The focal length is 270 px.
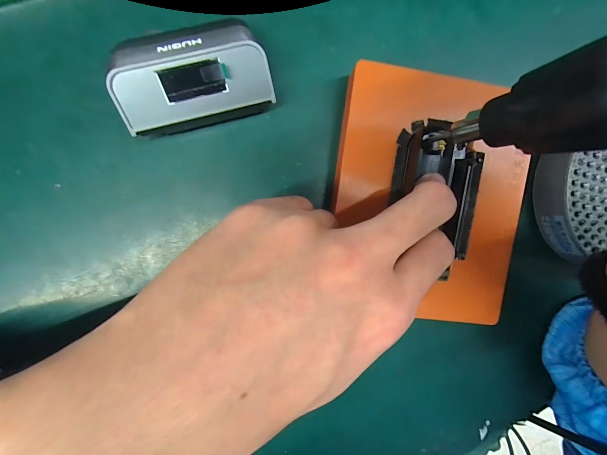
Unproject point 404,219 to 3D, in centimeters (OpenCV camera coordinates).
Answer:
(3.8, -0.3, 10.3)

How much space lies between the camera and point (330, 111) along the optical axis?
0.164 meters

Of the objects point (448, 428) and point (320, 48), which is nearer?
point (320, 48)

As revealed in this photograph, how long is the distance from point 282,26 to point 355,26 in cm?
4.3

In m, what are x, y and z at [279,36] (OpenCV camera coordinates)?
(-0.013, -0.107, 0.152)

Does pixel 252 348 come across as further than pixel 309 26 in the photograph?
No

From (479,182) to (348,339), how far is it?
12.8cm

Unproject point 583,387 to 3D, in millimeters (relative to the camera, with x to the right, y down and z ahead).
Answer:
(162, 93, 158)

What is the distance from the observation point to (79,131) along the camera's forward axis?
0.146 meters

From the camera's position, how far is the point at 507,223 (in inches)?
6.31

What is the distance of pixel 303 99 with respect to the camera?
0.160 metres

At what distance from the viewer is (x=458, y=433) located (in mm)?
191

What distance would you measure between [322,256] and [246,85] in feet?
0.327

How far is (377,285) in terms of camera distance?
94 millimetres

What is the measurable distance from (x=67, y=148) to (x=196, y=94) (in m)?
0.079

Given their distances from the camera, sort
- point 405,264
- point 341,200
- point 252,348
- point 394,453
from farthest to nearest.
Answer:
point 394,453 > point 341,200 > point 405,264 > point 252,348

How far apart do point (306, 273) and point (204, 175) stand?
101 mm

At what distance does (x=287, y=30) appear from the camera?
0.153 metres

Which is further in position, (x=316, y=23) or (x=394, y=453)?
(x=394, y=453)

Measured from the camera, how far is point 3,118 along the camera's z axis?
0.138 metres

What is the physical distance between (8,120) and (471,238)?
25.8 cm

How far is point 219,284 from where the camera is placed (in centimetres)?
8.4

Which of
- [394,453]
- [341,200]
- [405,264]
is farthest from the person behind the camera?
[394,453]
